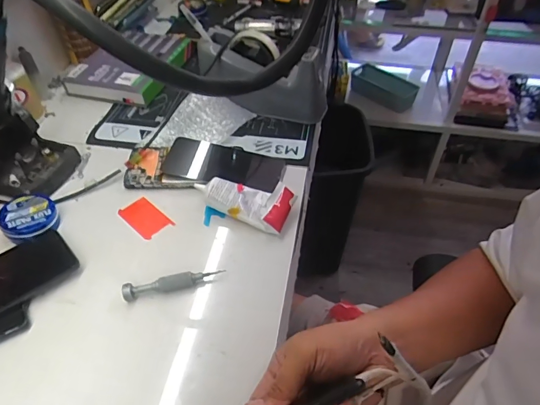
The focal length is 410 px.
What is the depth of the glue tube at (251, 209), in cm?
53.0
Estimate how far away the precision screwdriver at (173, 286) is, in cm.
44.9
